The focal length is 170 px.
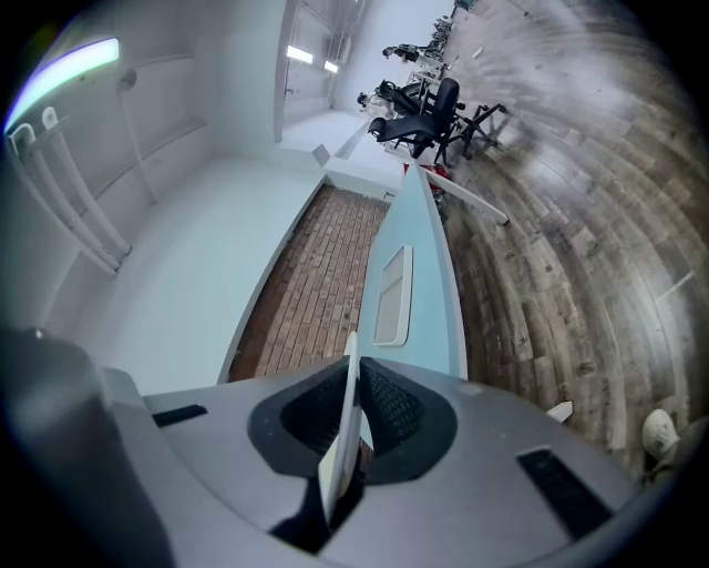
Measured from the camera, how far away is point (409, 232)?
0.614 m

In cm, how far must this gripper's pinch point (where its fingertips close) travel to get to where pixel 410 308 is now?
38.2

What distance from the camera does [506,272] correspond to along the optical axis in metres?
0.847

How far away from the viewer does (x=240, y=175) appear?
1485mm

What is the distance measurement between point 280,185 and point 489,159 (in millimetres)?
2024

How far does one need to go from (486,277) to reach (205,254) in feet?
6.590

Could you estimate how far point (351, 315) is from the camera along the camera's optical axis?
1141mm

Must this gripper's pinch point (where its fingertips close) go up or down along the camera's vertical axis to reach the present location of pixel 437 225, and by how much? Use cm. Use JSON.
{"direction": "up", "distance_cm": 22.0}

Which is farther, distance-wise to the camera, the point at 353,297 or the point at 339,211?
the point at 339,211

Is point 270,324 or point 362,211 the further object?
point 362,211

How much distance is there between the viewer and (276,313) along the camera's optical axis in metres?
1.033

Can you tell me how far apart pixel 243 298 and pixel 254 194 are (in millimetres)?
1093

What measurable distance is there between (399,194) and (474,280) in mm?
849

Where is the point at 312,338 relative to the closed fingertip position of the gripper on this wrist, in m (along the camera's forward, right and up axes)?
(0.900, -0.267, -0.313)

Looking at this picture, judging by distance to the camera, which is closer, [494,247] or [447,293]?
[447,293]

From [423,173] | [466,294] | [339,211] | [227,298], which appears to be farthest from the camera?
[339,211]

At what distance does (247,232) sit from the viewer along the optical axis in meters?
1.129

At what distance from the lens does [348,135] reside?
271.6cm

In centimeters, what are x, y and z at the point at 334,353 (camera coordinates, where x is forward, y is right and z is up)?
(98.8, -13.9, -45.1)

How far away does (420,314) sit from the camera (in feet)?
1.301

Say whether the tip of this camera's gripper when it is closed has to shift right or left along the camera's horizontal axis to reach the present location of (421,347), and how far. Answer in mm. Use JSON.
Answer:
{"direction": "right", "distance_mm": 155}

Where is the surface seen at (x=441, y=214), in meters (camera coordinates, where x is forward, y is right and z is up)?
(1.799, 1.015, 0.791)

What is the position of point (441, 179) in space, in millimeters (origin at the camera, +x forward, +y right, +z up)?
(800, 479, 573)

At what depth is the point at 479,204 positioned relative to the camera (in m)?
0.857

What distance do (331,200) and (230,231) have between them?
1.094 m

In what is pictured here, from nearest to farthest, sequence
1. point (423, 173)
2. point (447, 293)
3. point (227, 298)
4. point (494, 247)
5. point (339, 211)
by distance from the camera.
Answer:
point (447, 293) < point (423, 173) < point (227, 298) < point (494, 247) < point (339, 211)

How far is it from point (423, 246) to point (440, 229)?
79 millimetres
